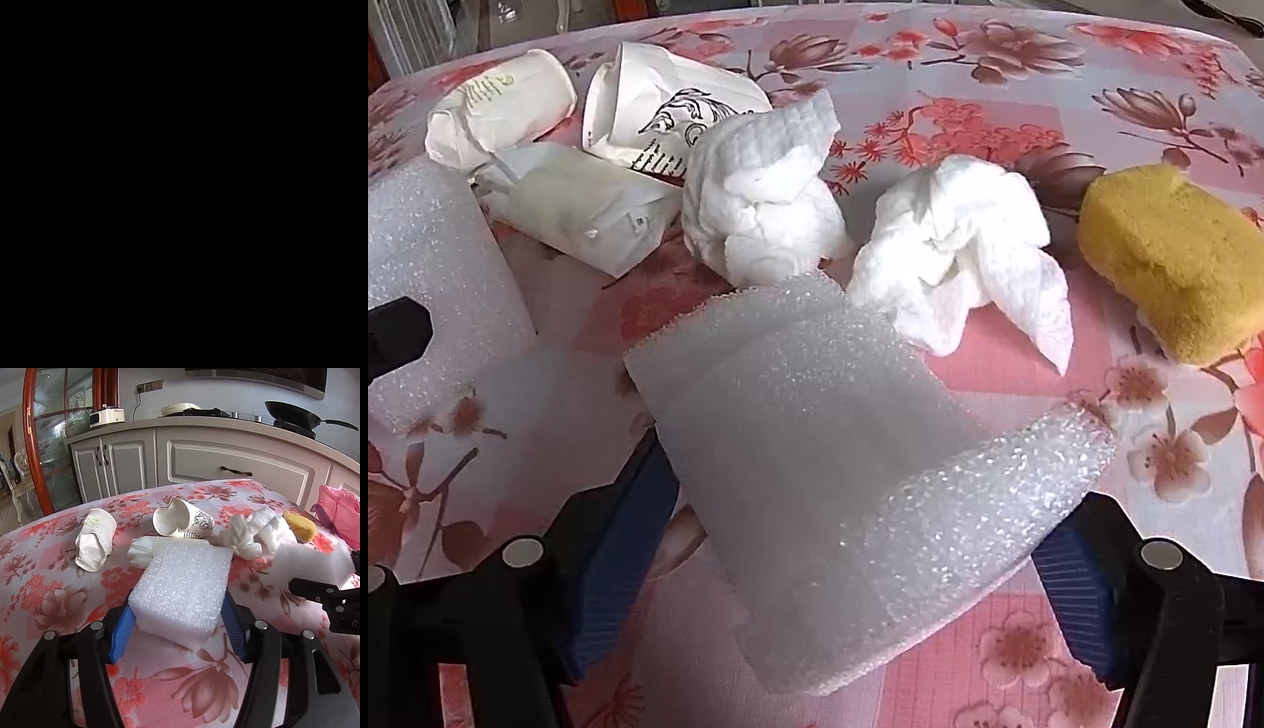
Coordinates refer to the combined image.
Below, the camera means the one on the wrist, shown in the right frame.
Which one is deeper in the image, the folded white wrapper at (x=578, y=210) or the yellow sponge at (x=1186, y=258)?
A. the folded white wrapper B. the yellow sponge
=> A
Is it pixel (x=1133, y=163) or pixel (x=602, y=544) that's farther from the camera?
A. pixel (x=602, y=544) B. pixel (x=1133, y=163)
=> B
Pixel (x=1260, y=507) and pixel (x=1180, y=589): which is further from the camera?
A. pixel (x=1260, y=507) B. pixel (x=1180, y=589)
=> A
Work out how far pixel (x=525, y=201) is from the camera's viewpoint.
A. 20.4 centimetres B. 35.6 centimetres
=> A
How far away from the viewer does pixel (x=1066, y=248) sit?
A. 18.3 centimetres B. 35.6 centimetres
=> A
